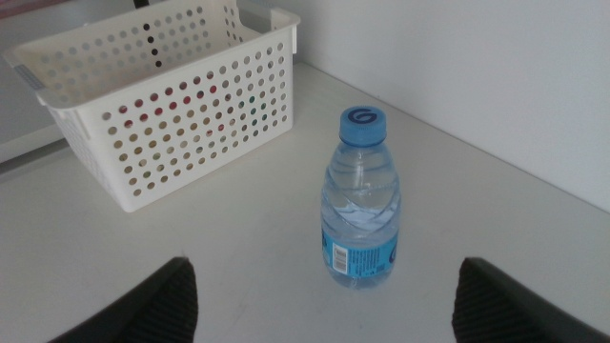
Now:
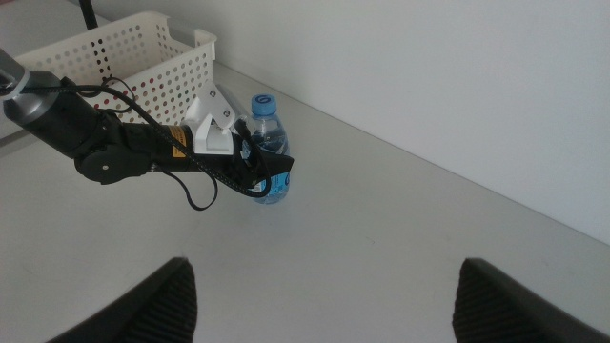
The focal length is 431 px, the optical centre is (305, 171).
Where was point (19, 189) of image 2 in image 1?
[14, 223]
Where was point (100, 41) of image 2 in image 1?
[146, 26]
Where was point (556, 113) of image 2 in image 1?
out of view
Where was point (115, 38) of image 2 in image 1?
[168, 23]
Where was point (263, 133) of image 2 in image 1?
[359, 177]
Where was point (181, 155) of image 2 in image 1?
moved
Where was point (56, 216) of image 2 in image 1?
[43, 273]
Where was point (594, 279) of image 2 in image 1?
out of view
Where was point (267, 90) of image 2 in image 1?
[369, 102]
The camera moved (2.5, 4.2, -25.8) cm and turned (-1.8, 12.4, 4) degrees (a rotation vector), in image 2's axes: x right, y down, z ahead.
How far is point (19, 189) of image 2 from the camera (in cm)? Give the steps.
Same point in image 1: (14, 223)
Lens distortion: small
With the camera's turn undone = (14, 223) rotated by (1.8, -12.4, -4) degrees = (-141, 246)
Shift in x = -141 - 19 = -160 px
Pixels from centre = -141 - 305 = -446 px
Depth = (focal length * move right - pixels from centre * move ahead) / shift = (431 * 2.5 - (-446) * (-25.8)) / (-160) = (1077.5 - 11506.8) / (-160) = -10429.3 / (-160) = 65.2 cm
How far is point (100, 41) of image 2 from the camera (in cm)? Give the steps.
Same point in image 1: (146, 26)
Lens distortion: small
With the camera's turn undone = (146, 26) rotated by (1.8, -12.4, -4) degrees = (14, 9)
Shift in x = 14 - 100 = -86 px
Pixels from centre = 14 - 305 = -291 px
Depth = (focal length * move right - pixels from centre * move ahead) / shift = (431 * 2.5 - (-291) * (-25.8)) / (-86) = (1077.5 - 7507.8) / (-86) = -6430.3 / (-86) = 74.8 cm
